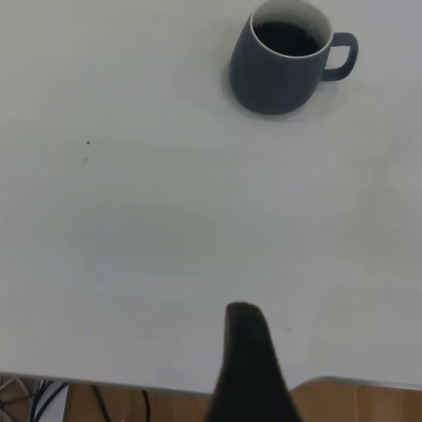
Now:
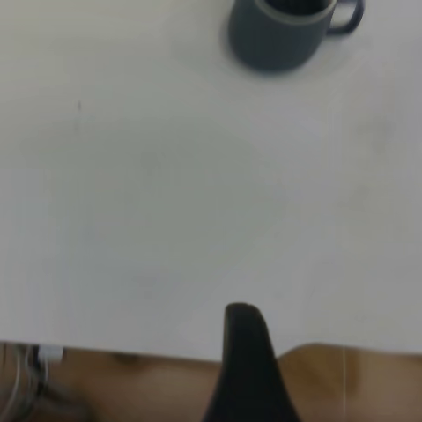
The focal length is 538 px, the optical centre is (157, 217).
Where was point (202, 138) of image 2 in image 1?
[205, 173]
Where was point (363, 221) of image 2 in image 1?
[370, 253]
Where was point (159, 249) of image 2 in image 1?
[164, 280]
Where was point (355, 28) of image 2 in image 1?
[350, 71]
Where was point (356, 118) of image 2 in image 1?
[356, 155]
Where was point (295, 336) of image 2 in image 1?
[306, 369]
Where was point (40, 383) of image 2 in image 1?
out of view
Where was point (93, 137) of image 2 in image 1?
[99, 172]
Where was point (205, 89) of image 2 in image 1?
[208, 128]
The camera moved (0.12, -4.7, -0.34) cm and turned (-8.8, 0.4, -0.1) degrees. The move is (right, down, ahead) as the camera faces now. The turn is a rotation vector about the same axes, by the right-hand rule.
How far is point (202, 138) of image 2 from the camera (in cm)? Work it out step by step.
Same point in image 1: (205, 173)
Lens distortion: small
With the camera's turn undone = (205, 173) rotated by (8.8, -0.4, 0.1) degrees = (203, 88)
Shift in y = 88 - 138 = -50 px
Pixels from centre = 88 - 217 = -129 px
Depth = (focal length * move down - pixels from centre * move ahead) / shift = (538 * (-4.7) - (-129) * (-0.34)) / (-50) = (-2528.6 - 43.86) / (-50) = -2572.46 / (-50) = 51.4 cm
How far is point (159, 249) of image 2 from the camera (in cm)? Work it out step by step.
Same point in image 1: (164, 280)
Lens distortion: small
With the camera's turn undone = (164, 280) rotated by (8.8, -0.4, 0.1) degrees = (160, 197)
Shift in y = 197 - 249 = -52 px
Pixels from centre = 197 - 217 = -20 px
Depth = (focal length * move down - pixels from centre * move ahead) / shift = (538 * (-4.7) - (-20) * (-0.34)) / (-52) = (-2528.6 - 6.8) / (-52) = -2535.4 / (-52) = 48.8 cm
